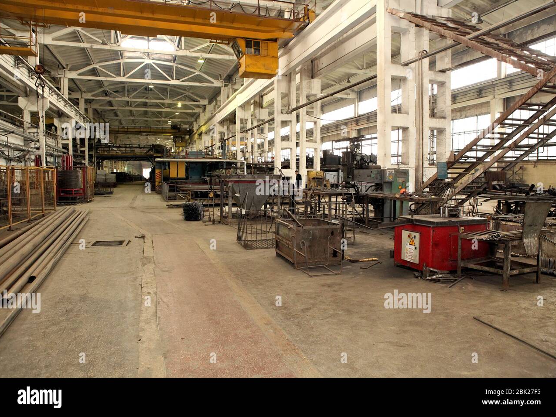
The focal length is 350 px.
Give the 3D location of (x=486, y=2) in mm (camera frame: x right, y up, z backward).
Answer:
(9306, 9180, -15511)

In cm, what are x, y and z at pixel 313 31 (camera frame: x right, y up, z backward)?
(161, 806, -1589)

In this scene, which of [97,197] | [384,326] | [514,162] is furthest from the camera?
[97,197]

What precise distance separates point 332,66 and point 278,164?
5.63 metres

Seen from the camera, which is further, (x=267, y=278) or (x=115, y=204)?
(x=115, y=204)

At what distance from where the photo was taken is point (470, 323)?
418 centimetres

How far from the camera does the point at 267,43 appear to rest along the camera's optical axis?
16002 mm

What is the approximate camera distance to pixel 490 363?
3244 millimetres

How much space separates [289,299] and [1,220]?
991 centimetres

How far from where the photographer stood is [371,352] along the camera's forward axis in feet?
11.4

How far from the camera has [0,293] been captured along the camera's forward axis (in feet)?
15.4

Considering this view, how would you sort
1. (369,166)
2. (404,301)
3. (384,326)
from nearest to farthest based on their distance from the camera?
(384,326)
(404,301)
(369,166)

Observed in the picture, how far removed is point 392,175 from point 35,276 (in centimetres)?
990

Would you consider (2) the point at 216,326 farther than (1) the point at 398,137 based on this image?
No

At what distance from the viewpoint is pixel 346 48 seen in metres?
15.2

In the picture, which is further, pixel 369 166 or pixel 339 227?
pixel 369 166

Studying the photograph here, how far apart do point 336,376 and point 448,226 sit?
13.0 feet

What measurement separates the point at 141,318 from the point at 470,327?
3.96m

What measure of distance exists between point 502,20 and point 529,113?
513cm

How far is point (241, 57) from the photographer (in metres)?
15.8

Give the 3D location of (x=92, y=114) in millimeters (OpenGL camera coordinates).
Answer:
(-23488, 11879, -44167)

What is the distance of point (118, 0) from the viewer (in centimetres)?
1381

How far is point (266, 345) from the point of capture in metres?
3.65
